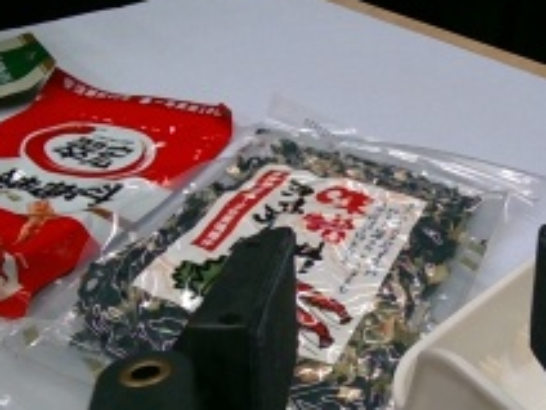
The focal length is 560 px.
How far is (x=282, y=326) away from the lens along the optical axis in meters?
0.086

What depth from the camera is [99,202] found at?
32.5 centimetres

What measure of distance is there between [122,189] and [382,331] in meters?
0.180

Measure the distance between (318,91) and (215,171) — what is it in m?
0.150

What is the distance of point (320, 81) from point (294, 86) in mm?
22

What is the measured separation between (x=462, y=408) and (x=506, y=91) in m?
0.376

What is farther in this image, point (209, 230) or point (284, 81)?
point (284, 81)

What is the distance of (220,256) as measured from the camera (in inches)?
10.65

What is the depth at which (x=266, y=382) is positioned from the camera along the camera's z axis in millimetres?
76

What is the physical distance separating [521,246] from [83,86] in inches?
13.46

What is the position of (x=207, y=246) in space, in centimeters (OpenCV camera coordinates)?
(-3.0, 2.0, 27.8)

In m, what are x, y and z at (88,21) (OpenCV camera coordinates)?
(-0.177, -0.179, 0.594)

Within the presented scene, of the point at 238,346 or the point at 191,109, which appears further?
the point at 191,109

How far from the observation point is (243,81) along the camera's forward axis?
18.53 inches

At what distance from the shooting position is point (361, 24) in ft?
1.880

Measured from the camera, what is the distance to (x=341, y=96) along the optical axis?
437 millimetres

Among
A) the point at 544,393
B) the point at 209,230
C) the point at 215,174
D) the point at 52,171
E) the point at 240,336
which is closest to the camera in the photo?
the point at 240,336

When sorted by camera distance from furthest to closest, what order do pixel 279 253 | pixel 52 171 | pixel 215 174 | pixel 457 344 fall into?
pixel 52 171
pixel 215 174
pixel 457 344
pixel 279 253

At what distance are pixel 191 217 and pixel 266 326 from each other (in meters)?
0.226

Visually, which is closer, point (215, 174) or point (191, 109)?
point (215, 174)

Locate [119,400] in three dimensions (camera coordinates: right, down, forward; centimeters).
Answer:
(-1.7, 2.2, 6.5)

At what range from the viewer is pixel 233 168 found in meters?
0.340

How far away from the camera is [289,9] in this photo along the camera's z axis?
2.027 feet
